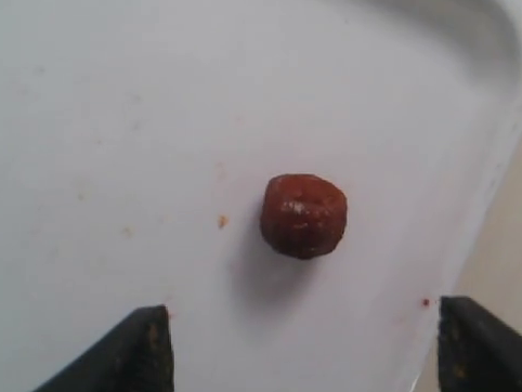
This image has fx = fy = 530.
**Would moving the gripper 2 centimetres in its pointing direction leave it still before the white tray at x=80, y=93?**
Yes.

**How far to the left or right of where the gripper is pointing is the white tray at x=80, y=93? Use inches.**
Left by 2 inches.

